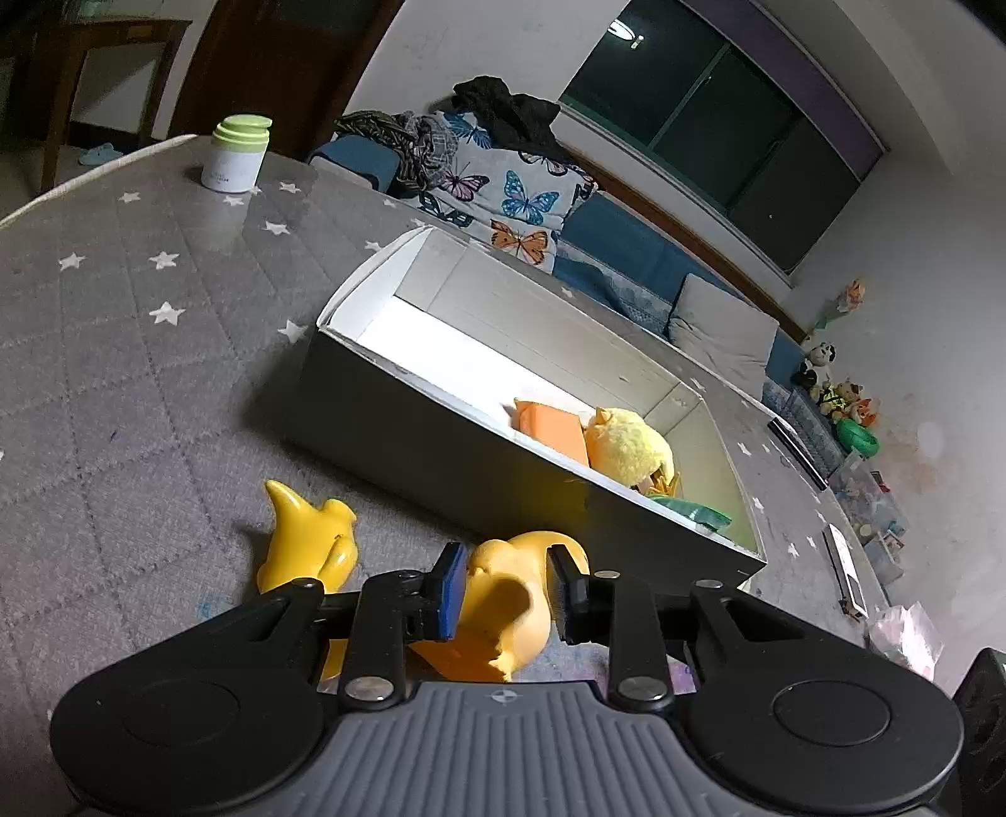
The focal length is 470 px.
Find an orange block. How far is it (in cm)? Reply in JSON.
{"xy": [554, 425], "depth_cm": 30.5}
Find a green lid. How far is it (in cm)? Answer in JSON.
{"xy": [245, 127], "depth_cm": 31.7}
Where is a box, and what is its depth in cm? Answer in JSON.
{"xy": [441, 428], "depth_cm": 19.6}
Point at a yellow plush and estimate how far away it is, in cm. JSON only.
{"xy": [629, 447], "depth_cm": 29.4}
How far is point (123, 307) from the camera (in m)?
0.206
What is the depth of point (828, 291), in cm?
234.1
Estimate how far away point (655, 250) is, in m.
1.881
